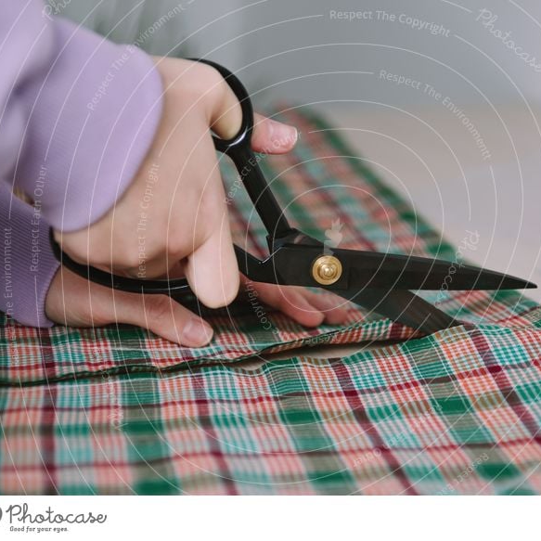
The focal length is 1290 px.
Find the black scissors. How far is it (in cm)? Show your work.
Pixel: (314, 255)
Opposite edges: (50, 233), (533, 285)
Size in the image = √((533 - 50)² + (285 - 233)²) = 486 px
True size ≈ 23.4 cm
Depth = focal length · true size / size in the image = 1290 · 23.4 / 486 = 62.1 cm
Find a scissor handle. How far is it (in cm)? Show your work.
Pixel: (250, 161)
Opposite edges: (211, 60), (272, 248)
Size in the image = √((272 - 211)² + (248 - 60)²) = 198 px
True size ≈ 9.5 cm
Depth = focal length · true size / size in the image = 1290 · 9.5 / 198 = 61.9 cm
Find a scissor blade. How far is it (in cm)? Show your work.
Pixel: (420, 274)
Opposite edges: (333, 253), (534, 285)
Size in the image = √((534 - 333)² + (285 - 253)²) = 204 px
True size ≈ 9.8 cm
Depth = focal length · true size / size in the image = 1290 · 9.8 / 204 = 62.0 cm
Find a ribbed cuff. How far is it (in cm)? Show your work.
Pixel: (87, 125)
Opposite edges: (59, 229), (109, 42)
Size in the image = √((109 - 59)² + (229 - 42)²) = 194 px
True size ≈ 8.5 cm
Depth = focal length · true size / size in the image = 1290 · 8.5 / 194 = 56.5 cm
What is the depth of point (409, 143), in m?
0.860
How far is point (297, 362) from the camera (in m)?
0.634
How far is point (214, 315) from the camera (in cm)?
67.7
